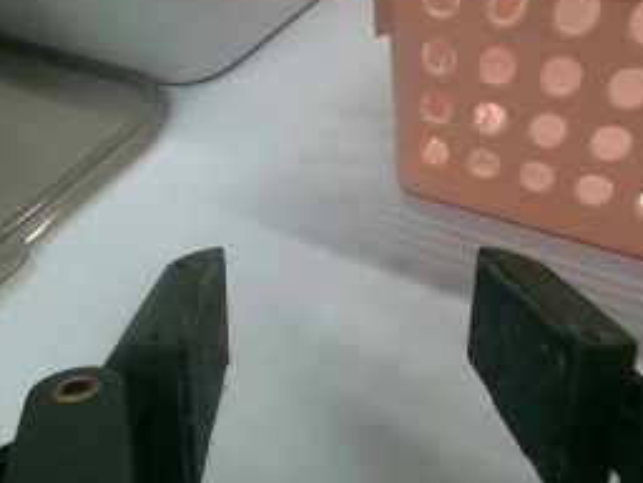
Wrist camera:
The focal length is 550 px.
Measured from the camera, pixel <506, 172> is 0.156 metres away.
Measured from the camera, pixel <398, 290> is 0.158 metres away.
Measured from the camera, pixel <159, 81> is 0.250 metres away.
